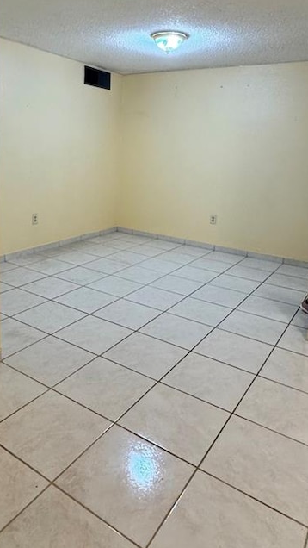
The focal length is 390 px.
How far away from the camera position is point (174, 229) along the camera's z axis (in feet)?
17.5

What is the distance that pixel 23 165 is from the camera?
402 centimetres

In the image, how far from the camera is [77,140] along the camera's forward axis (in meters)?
4.65

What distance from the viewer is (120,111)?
522cm

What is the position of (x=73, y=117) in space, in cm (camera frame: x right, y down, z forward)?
(-99, -193, 450)

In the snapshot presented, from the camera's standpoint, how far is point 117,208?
5.71m

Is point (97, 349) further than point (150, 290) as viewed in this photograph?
No

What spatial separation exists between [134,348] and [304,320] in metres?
1.43

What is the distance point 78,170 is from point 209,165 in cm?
166

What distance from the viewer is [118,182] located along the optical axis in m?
5.57

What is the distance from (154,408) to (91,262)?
2.47 meters

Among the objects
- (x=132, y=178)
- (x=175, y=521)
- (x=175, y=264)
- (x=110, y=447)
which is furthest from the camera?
(x=132, y=178)

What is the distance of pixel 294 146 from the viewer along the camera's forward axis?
4317mm

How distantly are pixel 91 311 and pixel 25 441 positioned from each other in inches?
54.1

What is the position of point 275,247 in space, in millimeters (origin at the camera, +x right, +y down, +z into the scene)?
(1407, -347, 4745)

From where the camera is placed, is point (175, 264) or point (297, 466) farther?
point (175, 264)

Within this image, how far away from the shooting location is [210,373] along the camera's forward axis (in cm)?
243

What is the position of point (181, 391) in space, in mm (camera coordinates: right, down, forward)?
(134, 614, 2243)

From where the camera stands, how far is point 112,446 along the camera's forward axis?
5.99 feet

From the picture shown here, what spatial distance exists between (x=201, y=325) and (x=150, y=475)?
143 centimetres

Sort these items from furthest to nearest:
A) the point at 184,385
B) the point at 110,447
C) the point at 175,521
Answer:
1. the point at 184,385
2. the point at 110,447
3. the point at 175,521

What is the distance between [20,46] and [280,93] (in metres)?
2.86

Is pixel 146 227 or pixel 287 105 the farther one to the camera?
pixel 146 227
